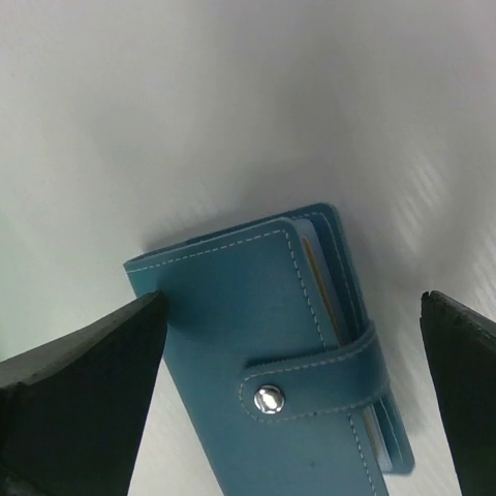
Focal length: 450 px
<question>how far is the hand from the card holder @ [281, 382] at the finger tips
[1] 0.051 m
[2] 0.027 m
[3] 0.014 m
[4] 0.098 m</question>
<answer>[2] 0.027 m</answer>
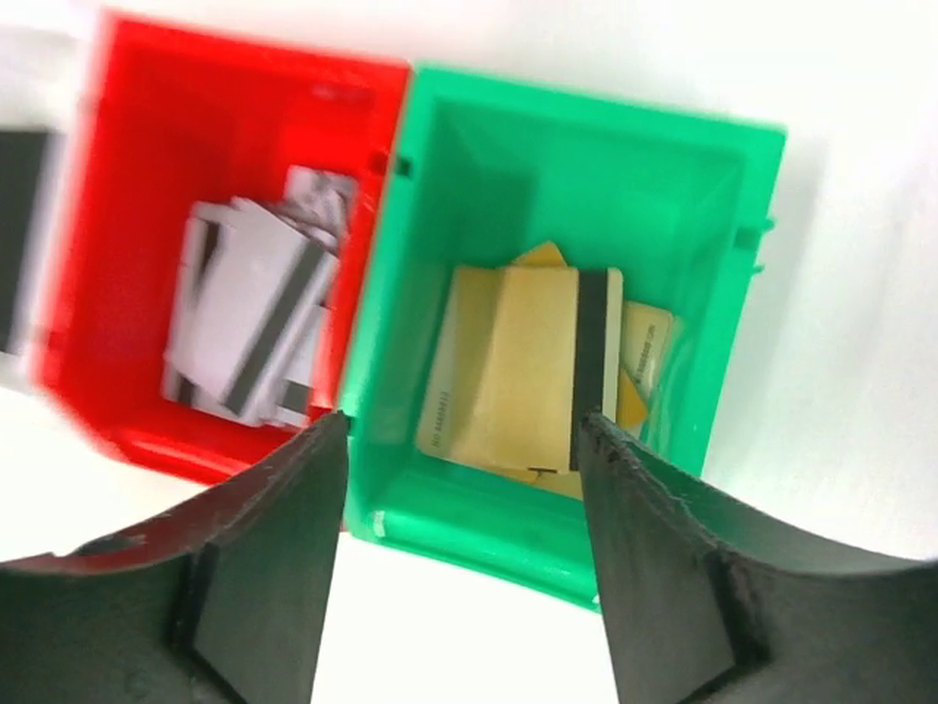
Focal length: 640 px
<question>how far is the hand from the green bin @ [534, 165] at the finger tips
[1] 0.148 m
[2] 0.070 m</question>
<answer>[1] 0.148 m</answer>
